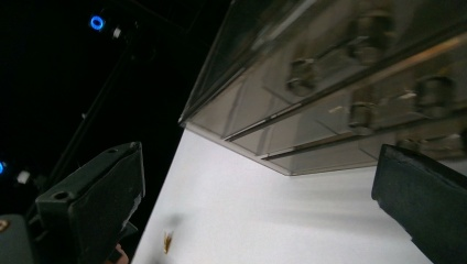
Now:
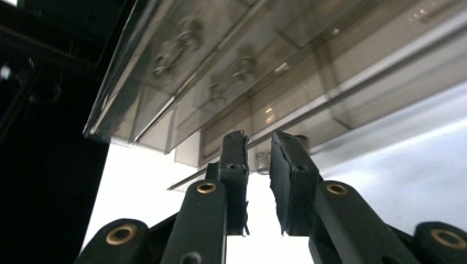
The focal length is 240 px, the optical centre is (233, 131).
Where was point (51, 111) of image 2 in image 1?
[146, 71]
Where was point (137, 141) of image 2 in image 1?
[229, 139]
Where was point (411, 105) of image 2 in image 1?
out of view
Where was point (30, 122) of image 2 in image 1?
[129, 79]
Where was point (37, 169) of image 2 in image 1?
[130, 121]
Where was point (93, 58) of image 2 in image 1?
[186, 25]
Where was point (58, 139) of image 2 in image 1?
[148, 97]
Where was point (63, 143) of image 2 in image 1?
[151, 102]
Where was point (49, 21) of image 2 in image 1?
out of view
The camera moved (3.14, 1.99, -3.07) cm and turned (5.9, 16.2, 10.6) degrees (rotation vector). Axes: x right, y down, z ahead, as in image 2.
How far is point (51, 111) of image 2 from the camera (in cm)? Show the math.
In image 1: (146, 71)
Lens distortion: small
Corrected for the turn = (146, 71) rotated by (-5.9, -16.2, -10.6) degrees = (51, 115)
Disparity in y = 115 − 111 = 4 px, too small to triangulate
Depth ≈ 106.5 cm
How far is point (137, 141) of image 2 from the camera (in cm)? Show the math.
In image 1: (229, 139)
Lens distortion: small
Corrected for the turn = (229, 139) rotated by (-5.9, -16.2, -10.6) degrees = (163, 172)
Disparity in y = 172 − 141 = 31 px
Pixels from centre = 172 − 131 = 41 px
Depth = (focal length × move down − pixels from centre × move ahead) ÷ disparity = (240 × 1.99 − 41 × (-3.07)) ÷ 31 = (477.6 − (-125.87)) ÷ 31 = 603.47 ÷ 31 = 19.5 cm
